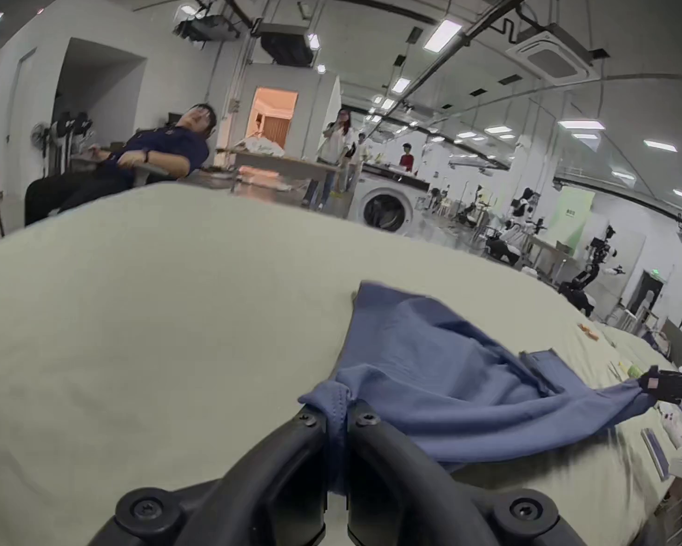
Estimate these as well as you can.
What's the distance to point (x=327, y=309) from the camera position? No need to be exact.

0.41 meters.

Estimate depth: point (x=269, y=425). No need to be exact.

Approximately 0.21 meters.

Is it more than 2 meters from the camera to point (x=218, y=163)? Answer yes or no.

Yes

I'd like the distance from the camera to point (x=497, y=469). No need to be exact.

Approximately 0.18 meters.

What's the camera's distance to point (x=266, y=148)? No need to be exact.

The camera is 1.97 meters from point (x=266, y=148).

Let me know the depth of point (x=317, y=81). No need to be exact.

The camera is 5.61 meters from point (x=317, y=81).

